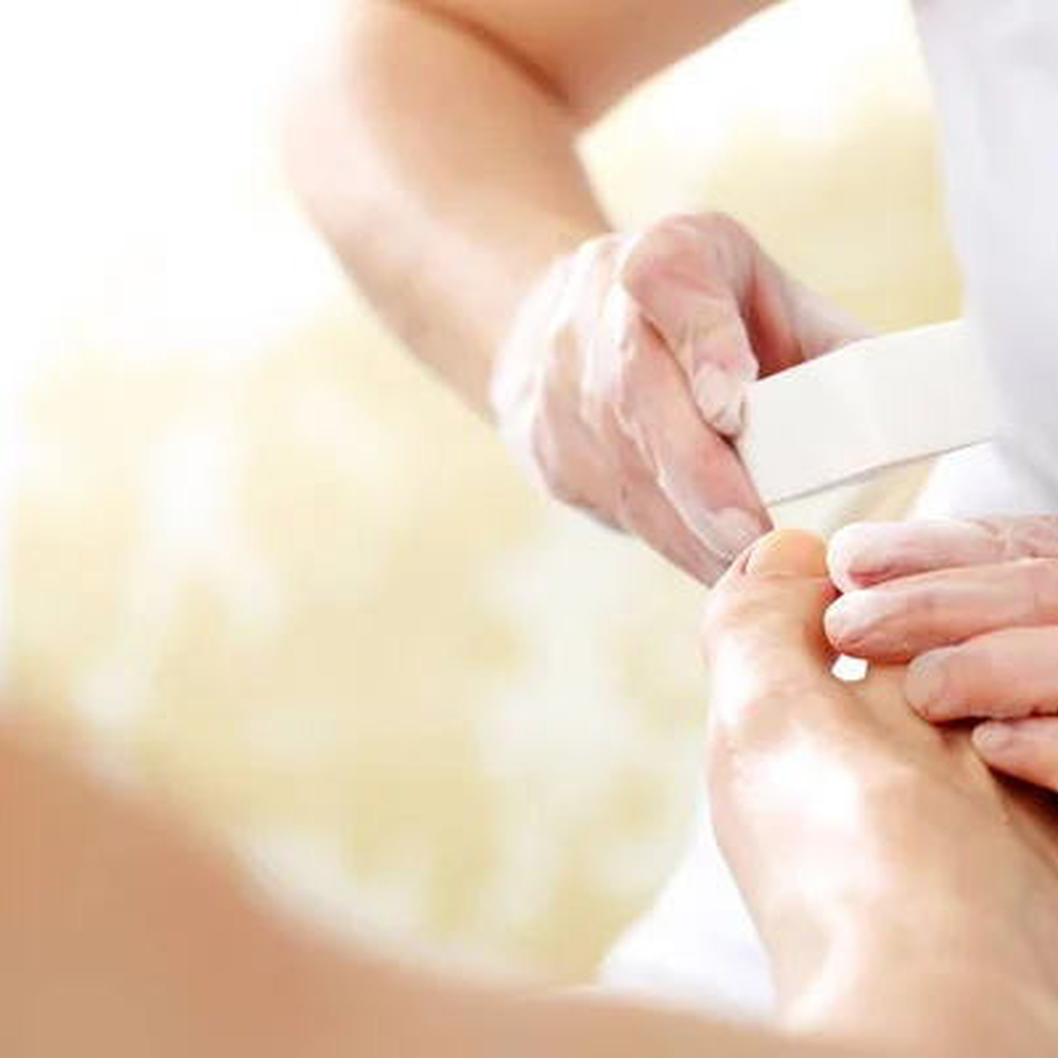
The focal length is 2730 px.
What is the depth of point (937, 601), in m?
0.58
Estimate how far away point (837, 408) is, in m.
0.66
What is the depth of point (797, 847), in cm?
53.3
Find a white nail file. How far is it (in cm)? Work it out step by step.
Location: (866, 411)
Opposite edges: (739, 456), (985, 371)
Size in pixels = sqrt((985 - 739)^2 + (456 - 371)^2) = 260 px
True size ≈ 6.3 cm
Depth = focal length * true size / size in pixels = 2730 * 6.3 / 260 = 66.2 cm
